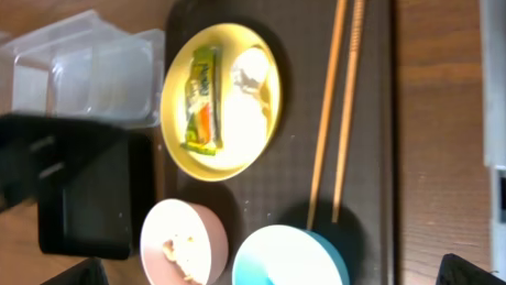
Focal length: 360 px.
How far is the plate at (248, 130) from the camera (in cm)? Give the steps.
True size ≈ 18.3 cm
Edges: (221, 24), (221, 179)
Size in pixels = 179 - 24 = 155 px
Distance = focal length * true size / size in pixels = 360 * 18.3 / 155 = 42.5 cm
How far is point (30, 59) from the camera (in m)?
0.623
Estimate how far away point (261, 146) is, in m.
0.388
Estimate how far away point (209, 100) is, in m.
0.436
